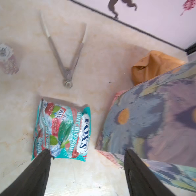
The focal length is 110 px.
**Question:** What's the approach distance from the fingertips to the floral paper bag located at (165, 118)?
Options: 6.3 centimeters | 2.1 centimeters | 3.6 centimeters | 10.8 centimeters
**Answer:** 6.3 centimeters

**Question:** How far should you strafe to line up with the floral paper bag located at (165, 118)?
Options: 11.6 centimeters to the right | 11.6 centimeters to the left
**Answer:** 11.6 centimeters to the right

